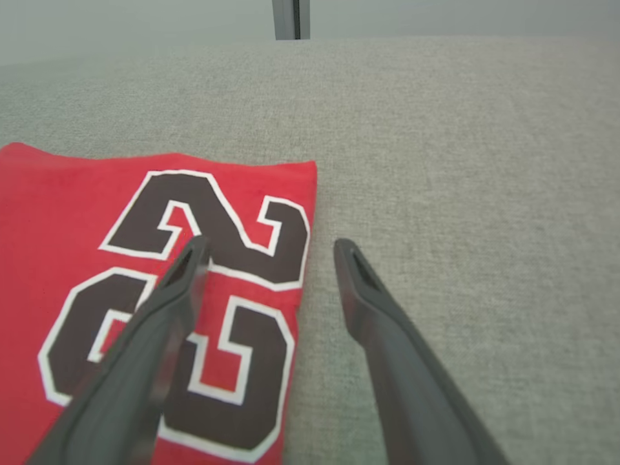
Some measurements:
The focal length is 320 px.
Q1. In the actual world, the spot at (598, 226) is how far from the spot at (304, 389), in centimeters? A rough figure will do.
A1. Best guess: 15 centimeters.

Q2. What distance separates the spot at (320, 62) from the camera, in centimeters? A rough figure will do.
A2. Roughly 25 centimeters from the viewpoint.

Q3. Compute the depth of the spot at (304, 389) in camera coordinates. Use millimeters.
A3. Looks like 109 millimeters.

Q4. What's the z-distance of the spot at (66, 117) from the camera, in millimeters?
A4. Approximately 215 millimeters.

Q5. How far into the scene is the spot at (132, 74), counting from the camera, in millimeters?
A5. Depth: 260 millimeters.

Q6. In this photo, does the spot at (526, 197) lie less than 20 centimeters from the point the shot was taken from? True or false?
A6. True.

